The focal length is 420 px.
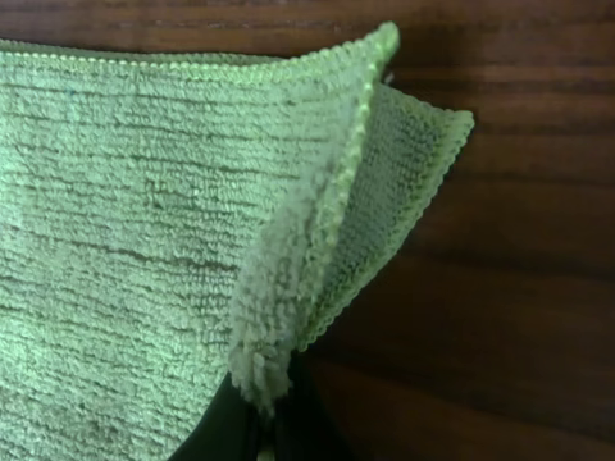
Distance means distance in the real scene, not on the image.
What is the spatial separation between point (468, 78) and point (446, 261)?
0.126 feet

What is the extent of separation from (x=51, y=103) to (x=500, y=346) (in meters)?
0.128

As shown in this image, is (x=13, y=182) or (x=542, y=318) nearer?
(x=542, y=318)

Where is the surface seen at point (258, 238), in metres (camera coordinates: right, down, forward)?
(-0.012, 0.002, 0.097)

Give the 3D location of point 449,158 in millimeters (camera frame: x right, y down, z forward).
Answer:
(29, -15, 90)

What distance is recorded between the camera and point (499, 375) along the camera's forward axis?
3.46 inches

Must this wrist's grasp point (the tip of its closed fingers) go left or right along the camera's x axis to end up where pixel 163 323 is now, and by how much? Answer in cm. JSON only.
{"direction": "left", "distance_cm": 2.6}

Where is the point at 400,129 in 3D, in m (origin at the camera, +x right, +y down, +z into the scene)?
(0.019, -0.021, 0.090)

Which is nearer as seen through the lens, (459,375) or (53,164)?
(459,375)

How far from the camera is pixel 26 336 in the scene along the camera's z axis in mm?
109

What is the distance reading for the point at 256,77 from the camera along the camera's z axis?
0.099 metres

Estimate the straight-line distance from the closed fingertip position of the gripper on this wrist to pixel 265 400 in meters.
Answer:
0.026

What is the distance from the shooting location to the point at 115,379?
103 mm

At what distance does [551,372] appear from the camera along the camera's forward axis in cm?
8.6

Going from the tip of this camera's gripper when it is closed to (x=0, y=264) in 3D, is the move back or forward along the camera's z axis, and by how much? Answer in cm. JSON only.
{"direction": "forward", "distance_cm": 1.8}

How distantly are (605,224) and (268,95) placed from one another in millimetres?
74

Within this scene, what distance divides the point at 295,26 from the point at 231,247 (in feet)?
0.179

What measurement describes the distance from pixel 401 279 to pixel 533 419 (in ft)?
0.120

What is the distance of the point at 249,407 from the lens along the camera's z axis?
6.5 centimetres

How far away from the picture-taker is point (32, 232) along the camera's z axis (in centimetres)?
11.1

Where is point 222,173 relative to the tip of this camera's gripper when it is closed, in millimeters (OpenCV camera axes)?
(-11, -48, 5)

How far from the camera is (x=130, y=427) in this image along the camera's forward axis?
102mm

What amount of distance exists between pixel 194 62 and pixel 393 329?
0.081m

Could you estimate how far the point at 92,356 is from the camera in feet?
0.344
